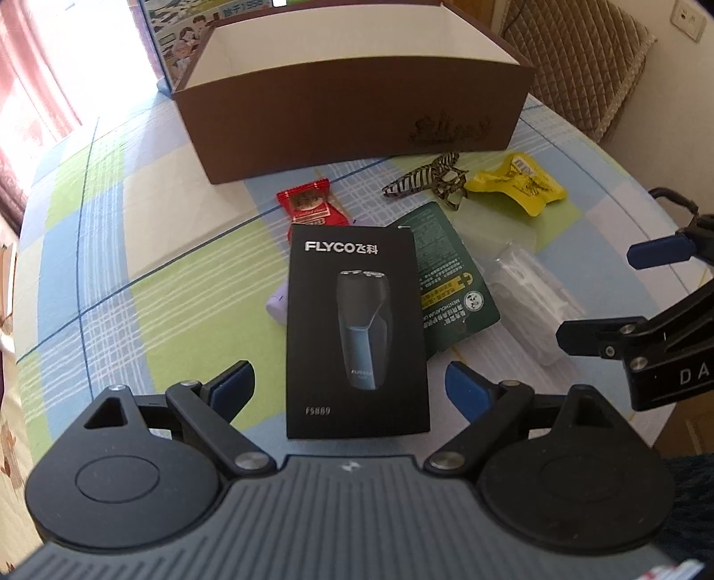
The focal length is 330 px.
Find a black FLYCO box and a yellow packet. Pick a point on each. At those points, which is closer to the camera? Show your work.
Black FLYCO box: at (355, 319), depth ≈ 18.5 cm
Yellow packet: at (519, 178), depth ≈ 29.0 cm
Comparison: 18.5 < 29.0
Answer: black FLYCO box
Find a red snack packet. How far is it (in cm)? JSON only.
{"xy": [306, 204], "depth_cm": 27.8}
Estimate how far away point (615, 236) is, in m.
0.282
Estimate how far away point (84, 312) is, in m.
0.259
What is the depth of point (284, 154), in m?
0.309
